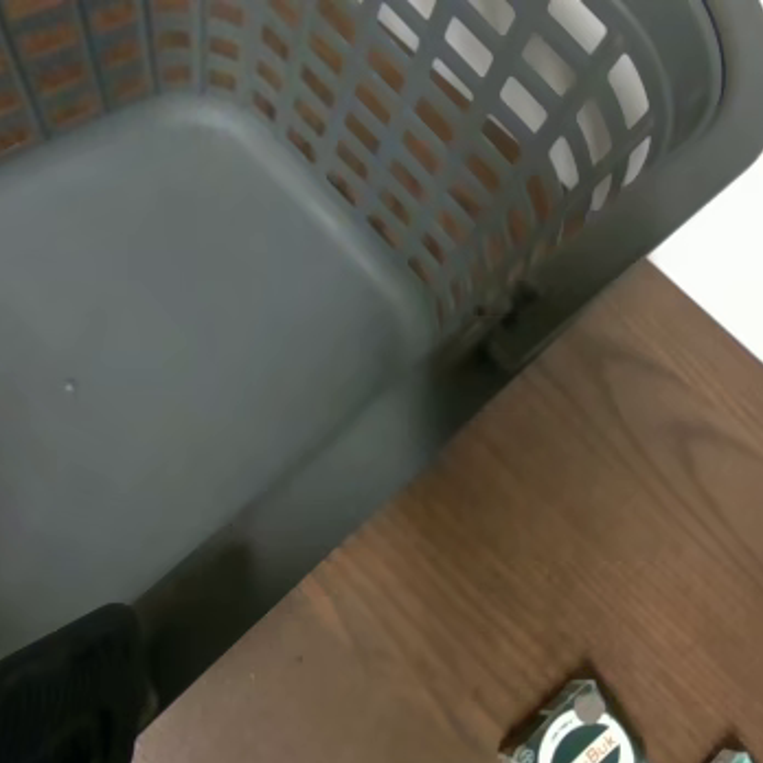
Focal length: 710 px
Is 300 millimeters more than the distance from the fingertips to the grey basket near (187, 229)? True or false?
False.
